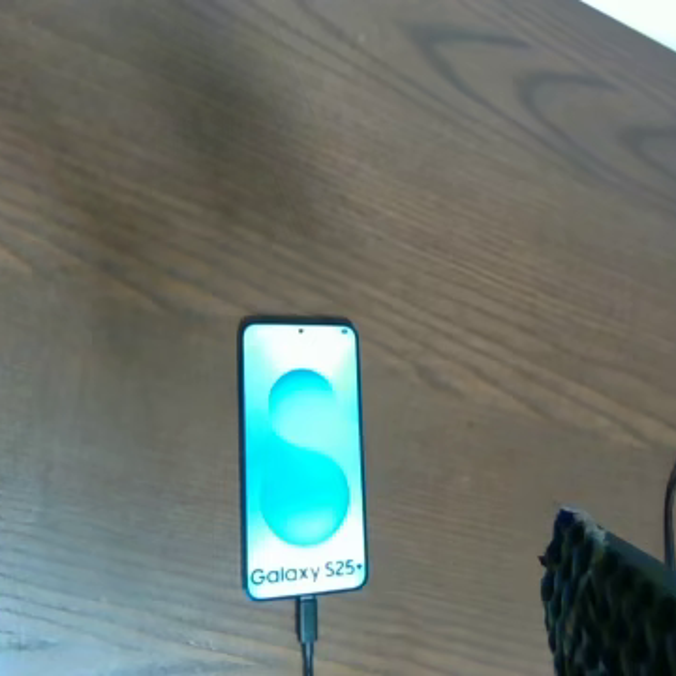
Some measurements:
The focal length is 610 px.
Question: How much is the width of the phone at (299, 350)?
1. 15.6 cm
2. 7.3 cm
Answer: 2.

